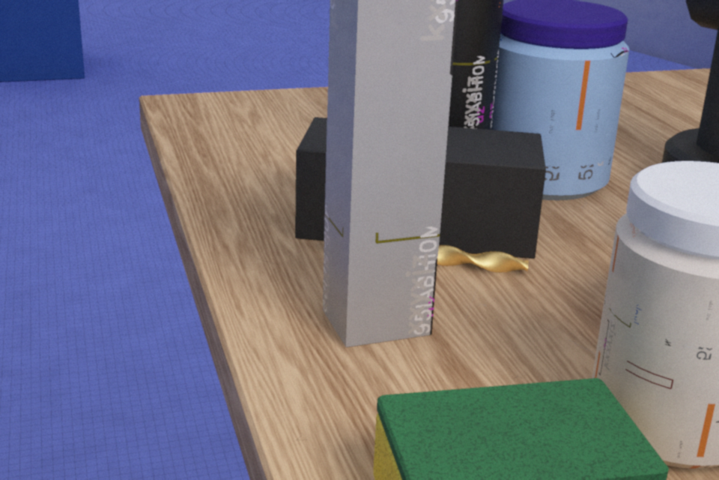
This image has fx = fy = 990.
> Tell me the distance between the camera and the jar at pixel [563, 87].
Approx. 58.1cm
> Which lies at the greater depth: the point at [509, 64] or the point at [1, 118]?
The point at [1, 118]
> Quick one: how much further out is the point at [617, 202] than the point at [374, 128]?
Approx. 21.2cm
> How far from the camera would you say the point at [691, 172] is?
Approx. 37.2cm
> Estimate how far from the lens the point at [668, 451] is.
Approx. 36.7cm
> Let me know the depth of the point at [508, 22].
Approx. 59.0cm
